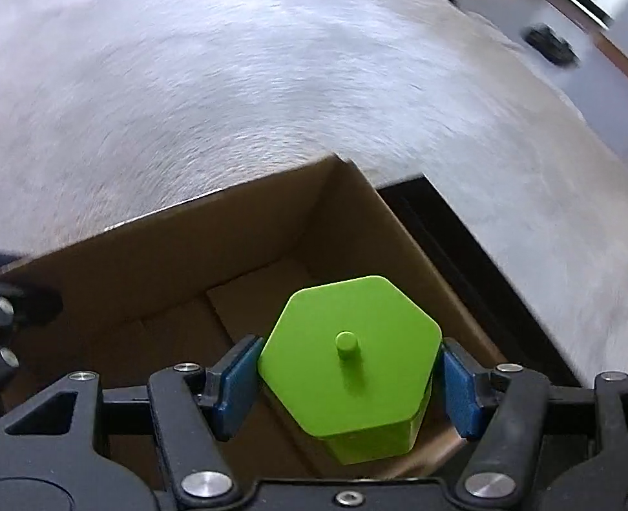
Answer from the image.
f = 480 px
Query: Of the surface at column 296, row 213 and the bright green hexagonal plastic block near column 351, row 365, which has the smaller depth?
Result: The bright green hexagonal plastic block near column 351, row 365.
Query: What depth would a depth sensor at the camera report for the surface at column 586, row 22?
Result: 214.0 cm.
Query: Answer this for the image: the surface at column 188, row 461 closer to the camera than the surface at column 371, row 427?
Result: Yep.
